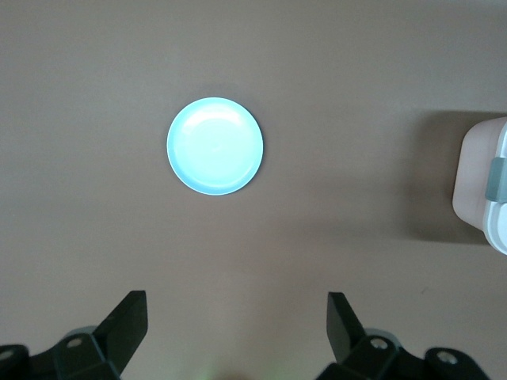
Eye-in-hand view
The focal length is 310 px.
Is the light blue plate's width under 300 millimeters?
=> Yes
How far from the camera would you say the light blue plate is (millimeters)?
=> 602
